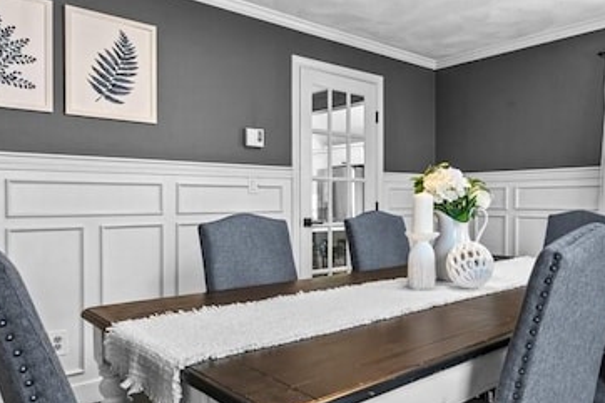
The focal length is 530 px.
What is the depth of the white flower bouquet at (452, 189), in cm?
205.1
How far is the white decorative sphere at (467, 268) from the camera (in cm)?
202.0
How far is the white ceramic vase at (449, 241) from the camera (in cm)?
212.5
